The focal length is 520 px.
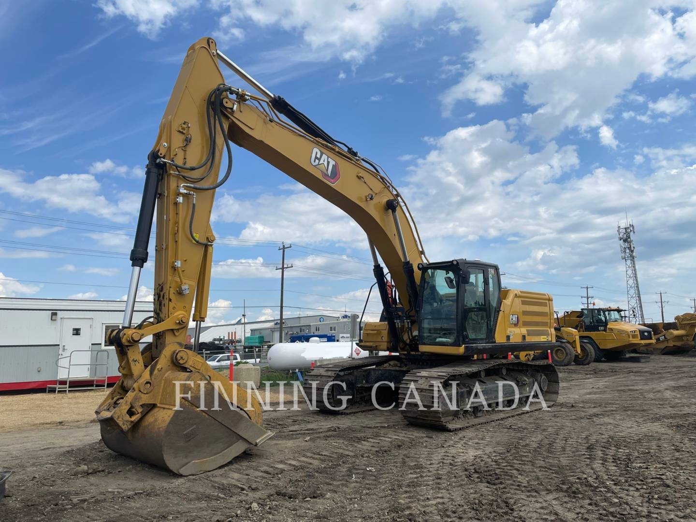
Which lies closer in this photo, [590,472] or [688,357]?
[590,472]

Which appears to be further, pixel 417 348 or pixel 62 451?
pixel 417 348

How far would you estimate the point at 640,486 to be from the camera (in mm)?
4996

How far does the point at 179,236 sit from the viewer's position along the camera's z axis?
5.98 metres

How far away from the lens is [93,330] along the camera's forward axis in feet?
57.5

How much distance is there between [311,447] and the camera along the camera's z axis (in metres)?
6.69

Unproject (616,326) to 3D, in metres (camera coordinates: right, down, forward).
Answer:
(11.39, 2.80, 22.11)

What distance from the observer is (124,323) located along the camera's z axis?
555cm

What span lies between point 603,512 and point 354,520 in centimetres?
209

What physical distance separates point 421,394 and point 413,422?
587 mm

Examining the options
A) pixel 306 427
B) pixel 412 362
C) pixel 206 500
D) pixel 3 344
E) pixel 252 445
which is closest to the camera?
pixel 206 500

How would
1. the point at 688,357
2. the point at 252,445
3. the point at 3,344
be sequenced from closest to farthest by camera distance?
the point at 252,445 < the point at 3,344 < the point at 688,357

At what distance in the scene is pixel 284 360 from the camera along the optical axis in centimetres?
1841

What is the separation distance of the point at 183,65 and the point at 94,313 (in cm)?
1368

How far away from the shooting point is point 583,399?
11539 mm

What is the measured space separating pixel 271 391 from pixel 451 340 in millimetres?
7637

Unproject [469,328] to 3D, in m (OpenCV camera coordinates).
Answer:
(2.00, 1.12, 8.58)

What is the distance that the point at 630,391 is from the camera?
13.1 metres

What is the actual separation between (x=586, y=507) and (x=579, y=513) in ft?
0.60

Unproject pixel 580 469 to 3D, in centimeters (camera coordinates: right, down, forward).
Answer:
(250, 224, 561)

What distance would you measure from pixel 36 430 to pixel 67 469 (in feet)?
14.9

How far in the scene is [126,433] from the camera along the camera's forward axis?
17.4 ft

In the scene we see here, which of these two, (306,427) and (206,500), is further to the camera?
(306,427)
